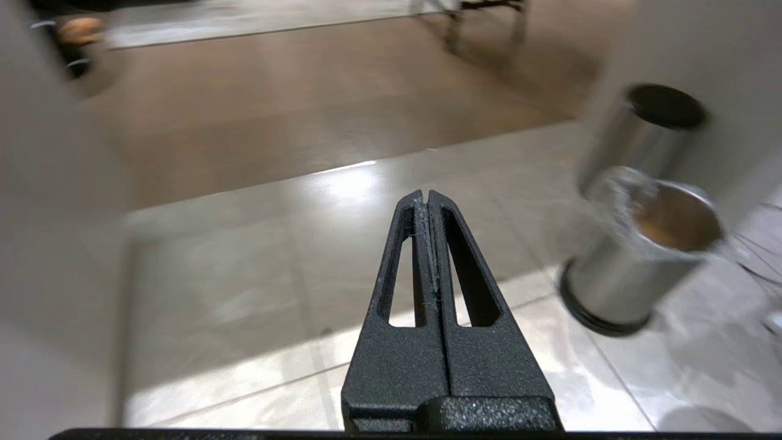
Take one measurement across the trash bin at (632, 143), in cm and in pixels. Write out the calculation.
Physical size ≈ 18.3 cm
Edges: (607, 128), (668, 165)
Size in pixels = sqrt((668 - 607)^2 + (165 - 128)^2) = 71 px
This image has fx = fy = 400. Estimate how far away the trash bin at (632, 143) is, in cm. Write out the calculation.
Depth = focal length * physical size / size in pixels = 400 * 18.3 / 71 = 103.1 cm
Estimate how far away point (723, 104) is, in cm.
101.5
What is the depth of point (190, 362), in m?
0.864
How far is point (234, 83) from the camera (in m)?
1.645
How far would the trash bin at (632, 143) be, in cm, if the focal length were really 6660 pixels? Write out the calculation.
Depth = focal length * physical size / size in pixels = 6660 * 18.3 / 71 = 1716.6 cm
